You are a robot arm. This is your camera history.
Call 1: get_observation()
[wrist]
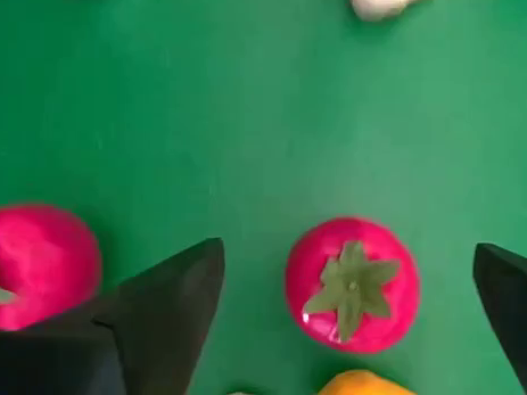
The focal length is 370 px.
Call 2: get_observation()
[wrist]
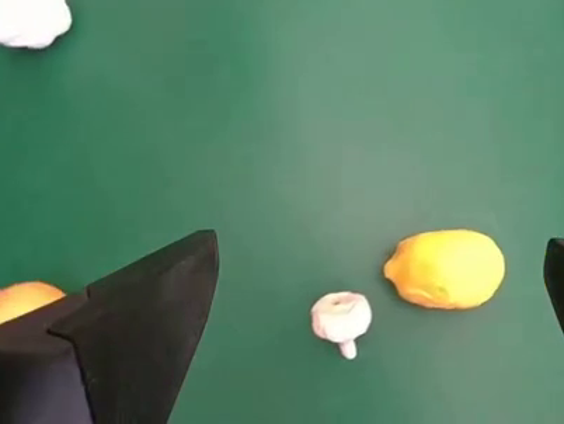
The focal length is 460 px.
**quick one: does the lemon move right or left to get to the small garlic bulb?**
left

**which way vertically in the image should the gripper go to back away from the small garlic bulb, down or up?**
up

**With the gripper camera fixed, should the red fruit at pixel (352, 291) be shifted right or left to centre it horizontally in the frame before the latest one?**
left

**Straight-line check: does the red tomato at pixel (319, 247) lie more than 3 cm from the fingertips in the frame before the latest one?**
Yes.

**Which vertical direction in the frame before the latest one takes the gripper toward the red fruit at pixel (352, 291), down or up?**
down

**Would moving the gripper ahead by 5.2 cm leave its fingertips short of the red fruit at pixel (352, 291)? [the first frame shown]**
No.

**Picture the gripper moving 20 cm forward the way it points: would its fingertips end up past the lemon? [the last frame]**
Yes.

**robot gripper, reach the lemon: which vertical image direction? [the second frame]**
down

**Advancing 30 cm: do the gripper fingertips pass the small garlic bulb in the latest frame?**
Yes.

